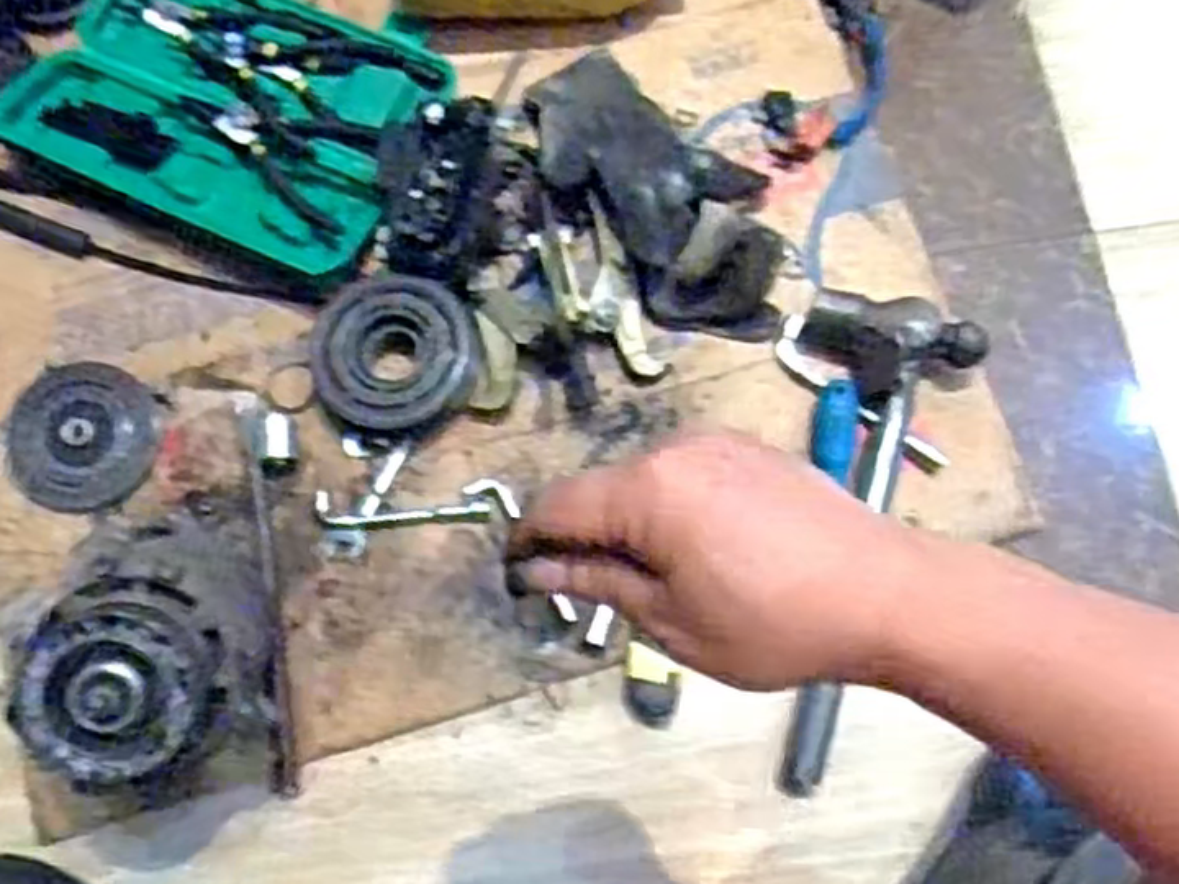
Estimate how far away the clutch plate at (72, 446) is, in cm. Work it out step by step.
Opposite edges: (3, 437), (159, 437)
True size ≈ 10.8 cm
Size in the image = 159 − 3 = 156 px
Focal length ≈ 1120 px
Distance from the camera = focal length × true size / size in the image = 1120 × 10.8 / 156 = 77.5 cm
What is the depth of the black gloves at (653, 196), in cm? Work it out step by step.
Opposite edges: (566, 66), (772, 337)
True size ≈ 24.2 cm
Size in the image = √((772 − 566)² + (337 − 66)²) = 340 px
Distance from the camera = focal length × true size / size in the image = 1120 × 24.2 / 340 = 79.7 cm
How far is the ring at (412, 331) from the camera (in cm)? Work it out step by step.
Opposite edges: (309, 351), (482, 351)
True size ≈ 12.0 cm
Size in the image = 482 − 309 = 173 px
Distance from the camera = focal length × true size / size in the image = 1120 × 12.0 / 173 = 77.7 cm
